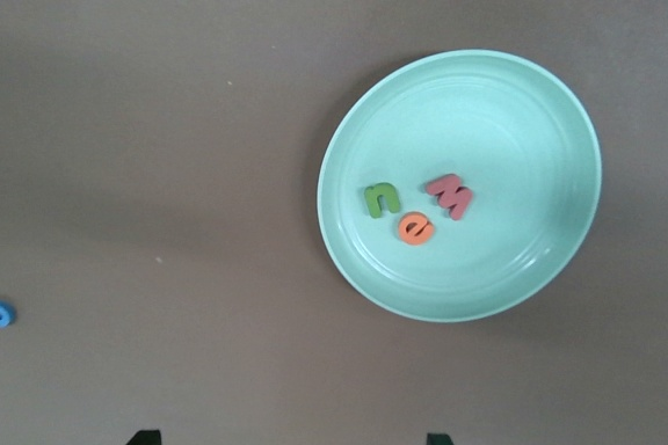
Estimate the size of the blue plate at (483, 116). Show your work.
Physical size ≈ 19.7 cm
Opposite edges: (356, 289), (562, 83)
Size in pixels = √((562 − 356)² + (289 − 83)²) = 291 px
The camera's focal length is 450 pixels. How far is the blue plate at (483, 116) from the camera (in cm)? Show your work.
Depth = focal length × physical size / size in pixels = 450 × 19.7 / 291 = 30.5 cm
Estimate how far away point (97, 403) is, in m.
0.468
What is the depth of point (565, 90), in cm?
28.3
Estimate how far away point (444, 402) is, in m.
0.434
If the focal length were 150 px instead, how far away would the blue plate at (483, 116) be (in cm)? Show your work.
Depth = focal length × physical size / size in pixels = 150 × 19.7 / 291 = 10.2 cm
